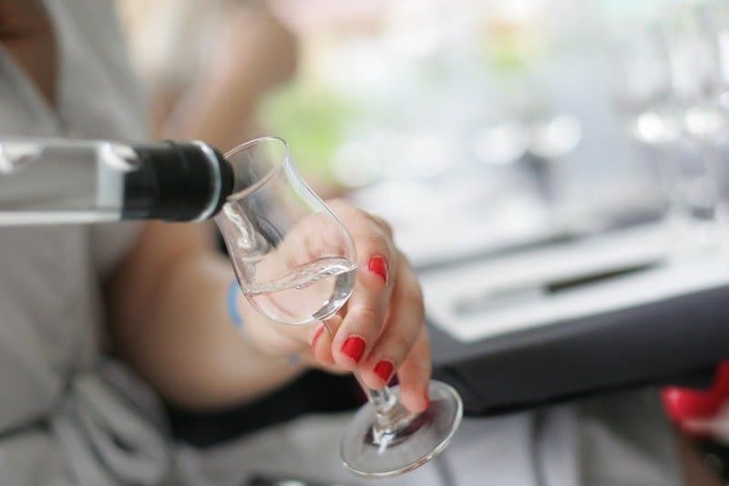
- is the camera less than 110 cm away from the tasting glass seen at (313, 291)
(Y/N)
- Y.
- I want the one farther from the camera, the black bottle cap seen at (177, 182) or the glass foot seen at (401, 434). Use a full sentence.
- Between the black bottle cap seen at (177, 182) and the glass foot seen at (401, 434), the greater distance from the camera belongs to the glass foot.
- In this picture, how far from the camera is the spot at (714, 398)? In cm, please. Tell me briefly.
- The depth of the spot at (714, 398) is 75.1 cm.
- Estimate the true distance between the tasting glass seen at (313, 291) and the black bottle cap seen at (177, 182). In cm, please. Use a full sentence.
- The segment joining the tasting glass seen at (313, 291) and the black bottle cap seen at (177, 182) has a length of 8.6 cm.
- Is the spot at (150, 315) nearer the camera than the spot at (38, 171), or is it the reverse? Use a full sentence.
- When the spot at (150, 315) and the spot at (38, 171) are compared by distance to the camera, the closer is the spot at (38, 171).
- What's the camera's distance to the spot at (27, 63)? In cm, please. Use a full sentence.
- The z-distance from the camera to the spot at (27, 63) is 78.3 cm.
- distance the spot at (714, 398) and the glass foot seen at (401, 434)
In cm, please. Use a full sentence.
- As the crow flies, the spot at (714, 398) to the glass foot seen at (401, 434) is 24.6 cm.
